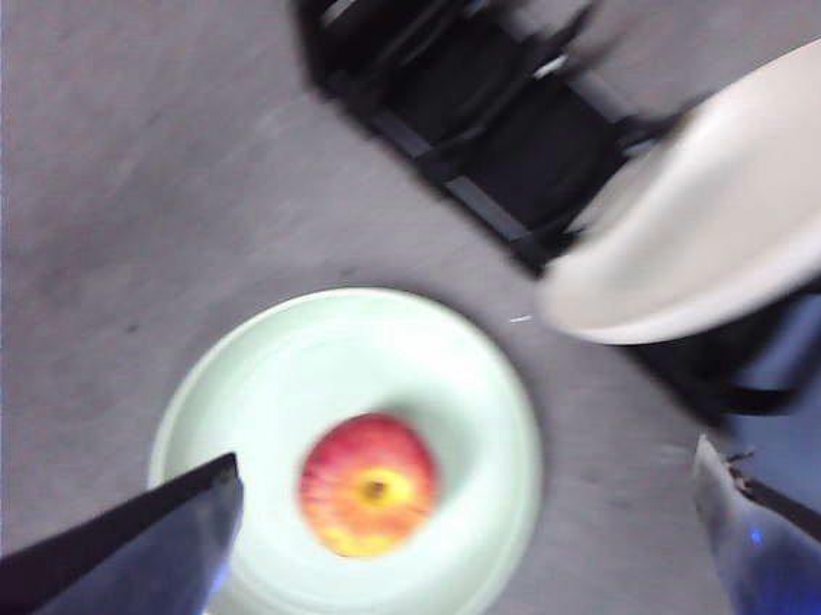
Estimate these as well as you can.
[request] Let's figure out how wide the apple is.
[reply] roughly 2.5 in
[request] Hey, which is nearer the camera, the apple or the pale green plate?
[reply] The apple.
